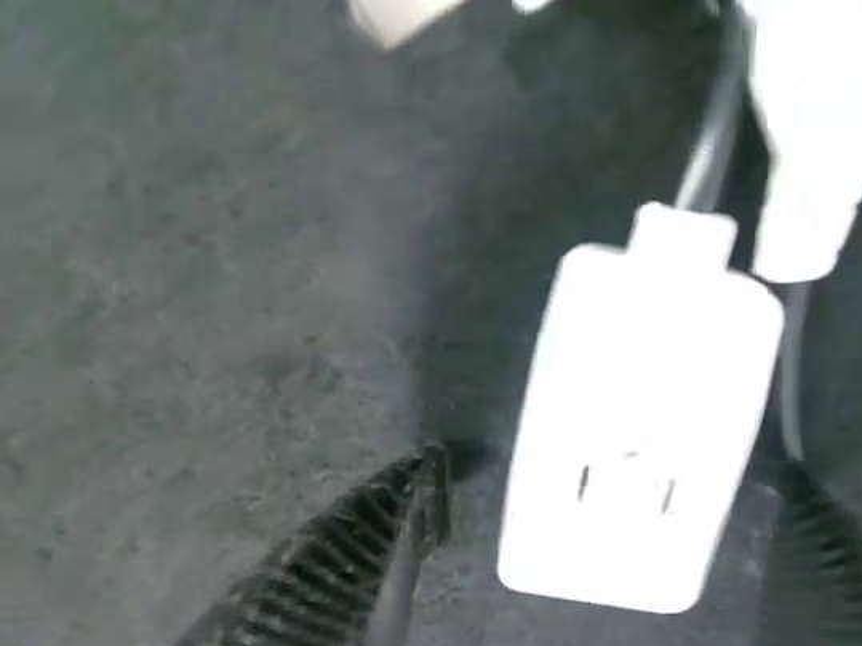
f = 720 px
The real-world width of the white plug is close to 3.0 cm.
From where the picture was taken, the white plug is about 9.4 cm away.
Based on the photo, the length of the white plug is estimated at 5.6 cm.
